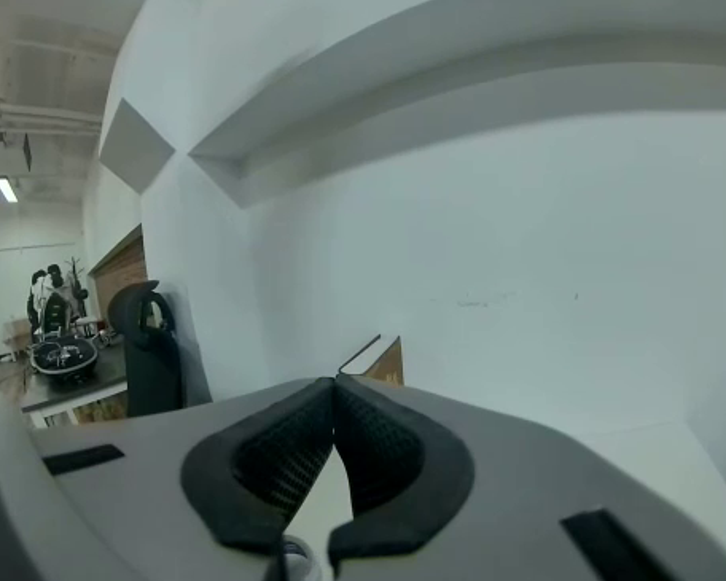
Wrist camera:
Quick one: depth of point 156,298, in cm?
=> about 52.5 centimetres
Order point 354,123 and point 223,350 by distance to the camera: which is closest?
=> point 354,123
Any idea how far point 156,298 is from point 238,376, in cm?
=> about 31.2 centimetres
Can you tell me whether point 196,126 or point 443,42 is closer to the camera?
=> point 443,42
Point 238,376 or point 507,156: which one is farther away from the camera?
=> point 238,376
Estimate how far point 507,156 lies from point 354,123 in the physical scene. In cm, please.
=> about 29.7 centimetres
Point 196,126 to point 223,350, how far, in cm?
=> about 57.5 centimetres
